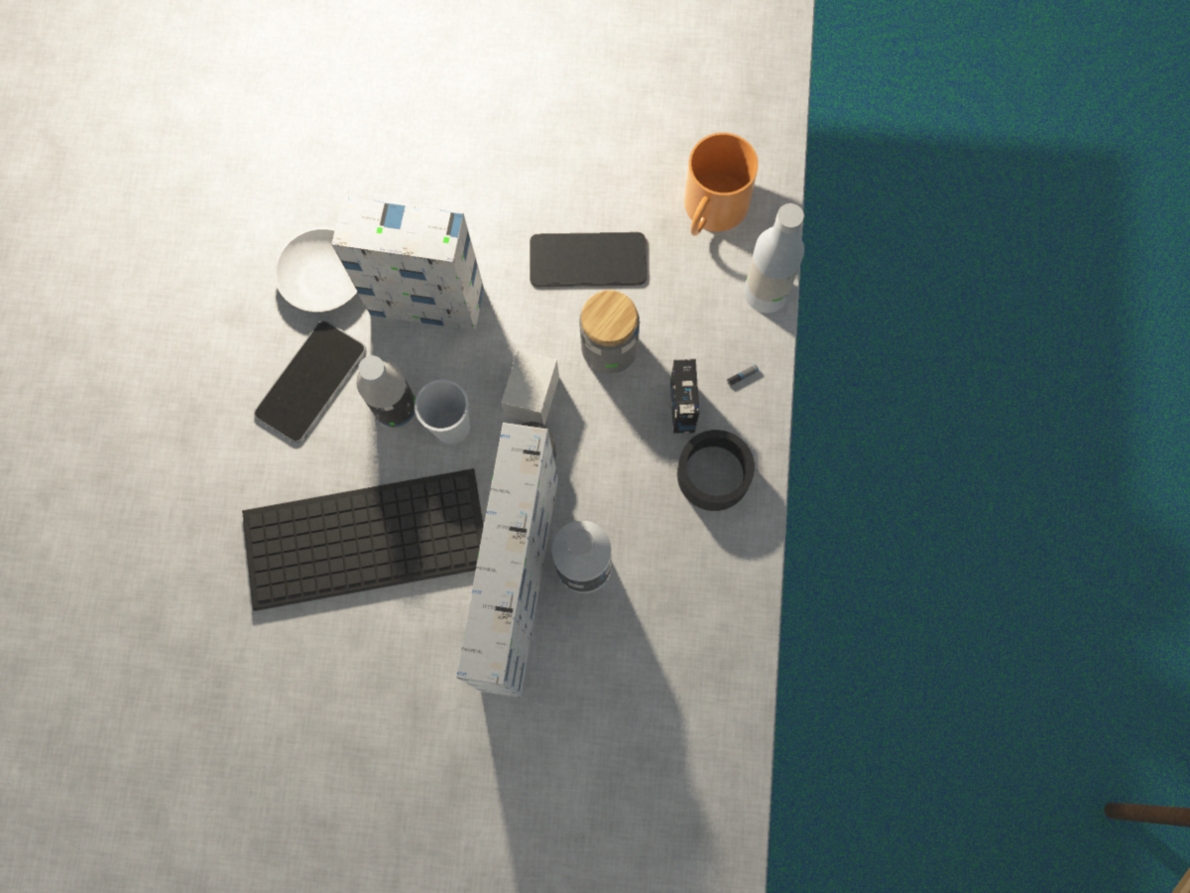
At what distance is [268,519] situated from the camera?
1512 mm

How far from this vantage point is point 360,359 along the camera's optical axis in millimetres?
1580

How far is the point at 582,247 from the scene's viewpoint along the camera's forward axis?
1.612 metres

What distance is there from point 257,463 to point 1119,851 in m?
1.561

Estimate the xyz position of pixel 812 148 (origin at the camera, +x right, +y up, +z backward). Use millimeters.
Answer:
(435, 595, -2373)

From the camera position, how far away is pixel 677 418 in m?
1.481

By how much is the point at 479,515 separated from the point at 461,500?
30 mm

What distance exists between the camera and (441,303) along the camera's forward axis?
4.955 feet

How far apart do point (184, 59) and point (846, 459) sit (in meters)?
1.304

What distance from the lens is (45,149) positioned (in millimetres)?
1674

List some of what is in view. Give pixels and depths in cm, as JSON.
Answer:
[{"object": "bowl", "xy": [312, 272], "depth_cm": 161.4}, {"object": "box", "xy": [530, 387], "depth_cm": 150.1}]

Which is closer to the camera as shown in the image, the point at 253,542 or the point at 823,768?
the point at 253,542

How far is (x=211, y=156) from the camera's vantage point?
5.468 feet

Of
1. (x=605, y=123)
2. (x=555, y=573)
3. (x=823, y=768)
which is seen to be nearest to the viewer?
(x=555, y=573)

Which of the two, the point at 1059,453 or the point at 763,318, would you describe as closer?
the point at 763,318

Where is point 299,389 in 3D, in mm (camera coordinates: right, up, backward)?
(-389, 75, -1566)

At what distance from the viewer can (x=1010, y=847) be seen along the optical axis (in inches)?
79.69

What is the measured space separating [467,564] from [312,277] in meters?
0.453
